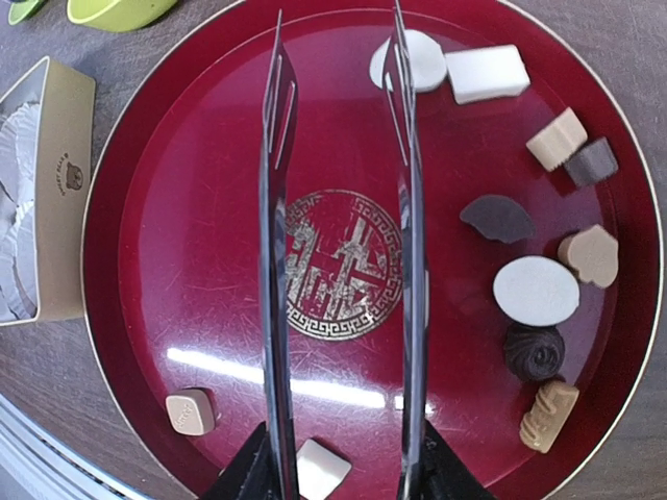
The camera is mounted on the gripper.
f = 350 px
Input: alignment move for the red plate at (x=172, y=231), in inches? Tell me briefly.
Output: Move 3.8 inches left and 0.8 inches up.
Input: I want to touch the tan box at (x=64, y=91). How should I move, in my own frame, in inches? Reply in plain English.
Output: 7.9 inches left, 4.6 inches up and 5.9 inches forward to reach the tan box at (x=64, y=91).
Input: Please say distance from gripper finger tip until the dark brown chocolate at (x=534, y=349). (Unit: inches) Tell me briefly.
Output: 3.3 inches from the fingertips.
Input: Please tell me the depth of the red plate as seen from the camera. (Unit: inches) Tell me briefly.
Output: 7.3 inches.
